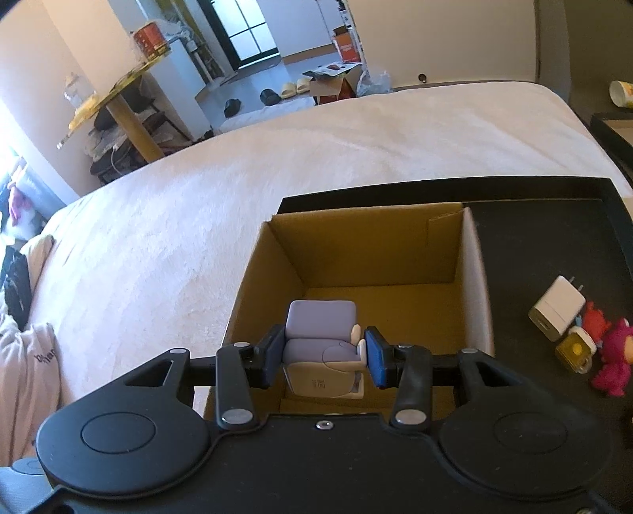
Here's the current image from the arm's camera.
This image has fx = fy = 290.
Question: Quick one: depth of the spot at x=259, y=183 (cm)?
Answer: 43.5

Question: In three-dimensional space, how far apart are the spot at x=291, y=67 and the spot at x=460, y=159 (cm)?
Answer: 242.2

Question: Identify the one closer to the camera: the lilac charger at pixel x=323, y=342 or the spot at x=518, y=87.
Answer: lilac charger at pixel x=323, y=342

